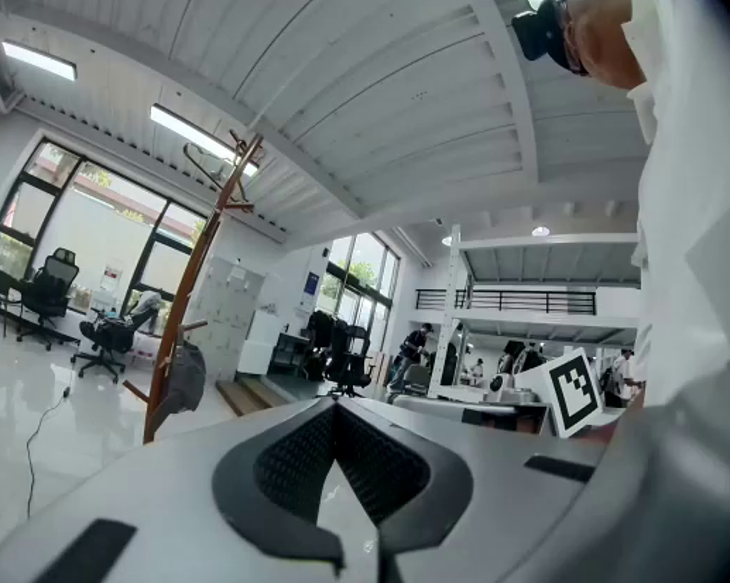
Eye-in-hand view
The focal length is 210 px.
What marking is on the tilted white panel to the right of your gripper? A black-and-white square fiducial marker
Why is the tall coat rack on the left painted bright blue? The tall coat rack isn't blue; it's brown.
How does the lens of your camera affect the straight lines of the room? It bends them, like a fisheye
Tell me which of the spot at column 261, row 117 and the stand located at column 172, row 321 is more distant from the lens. the spot at column 261, row 117
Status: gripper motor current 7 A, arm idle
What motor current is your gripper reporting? 7 A
